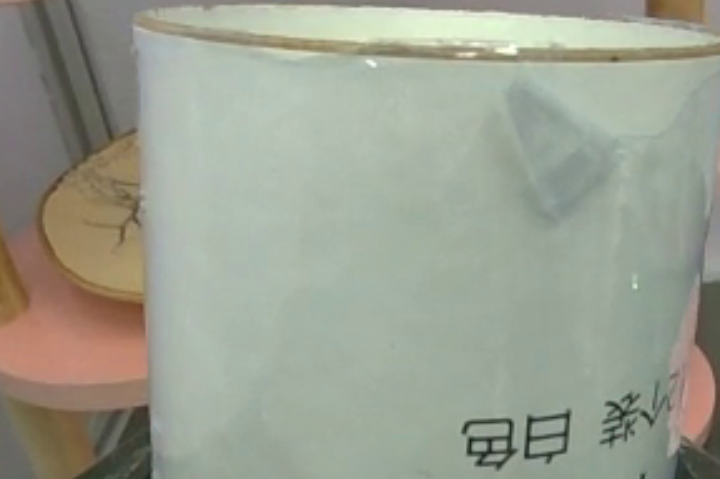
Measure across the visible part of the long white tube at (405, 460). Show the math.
Physical span ≈ 5.4 cm
Edges: (154, 460), (676, 460)
Span in pixels = 676 - 154 = 522 px
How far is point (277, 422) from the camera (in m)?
0.09
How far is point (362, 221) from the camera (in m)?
0.08
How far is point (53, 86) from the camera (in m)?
0.71
